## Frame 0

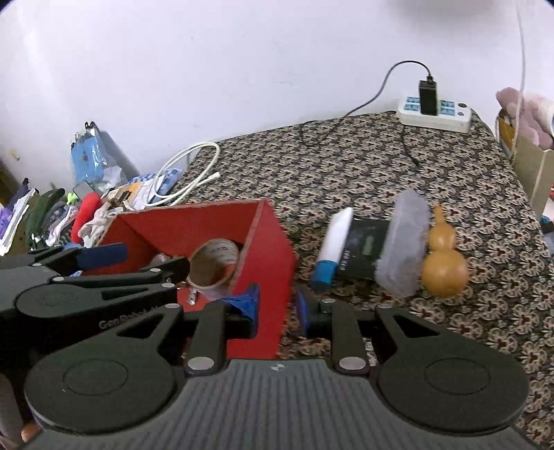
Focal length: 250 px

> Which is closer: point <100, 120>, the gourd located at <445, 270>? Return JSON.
{"value": "gourd located at <445, 270>"}
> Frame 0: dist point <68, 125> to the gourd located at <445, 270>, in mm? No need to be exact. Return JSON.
{"value_mm": 1273}
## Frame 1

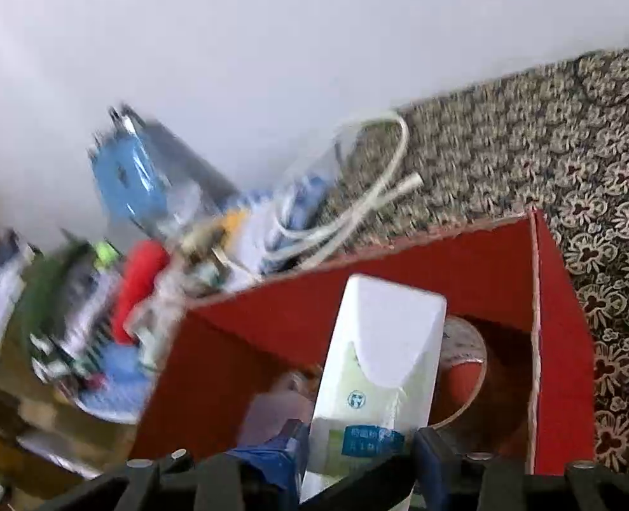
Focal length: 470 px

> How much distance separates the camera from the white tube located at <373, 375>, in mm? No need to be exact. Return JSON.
{"value_mm": 141}
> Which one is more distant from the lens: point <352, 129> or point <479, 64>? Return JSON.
{"value": "point <352, 129>"}
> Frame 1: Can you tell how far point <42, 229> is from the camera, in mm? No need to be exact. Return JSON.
{"value_mm": 1524}
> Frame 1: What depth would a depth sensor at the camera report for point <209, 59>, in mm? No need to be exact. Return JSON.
{"value_mm": 701}
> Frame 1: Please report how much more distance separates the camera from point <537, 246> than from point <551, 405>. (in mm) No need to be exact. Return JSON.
{"value_mm": 31}
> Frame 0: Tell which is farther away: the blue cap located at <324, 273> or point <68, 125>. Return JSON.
{"value": "point <68, 125>"}
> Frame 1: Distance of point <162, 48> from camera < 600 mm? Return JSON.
{"value": false}
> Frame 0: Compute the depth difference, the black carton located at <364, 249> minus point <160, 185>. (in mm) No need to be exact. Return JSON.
{"value_mm": -369}
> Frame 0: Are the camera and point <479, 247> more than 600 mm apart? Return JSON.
{"value": false}
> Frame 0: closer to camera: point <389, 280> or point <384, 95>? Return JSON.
{"value": "point <389, 280>"}
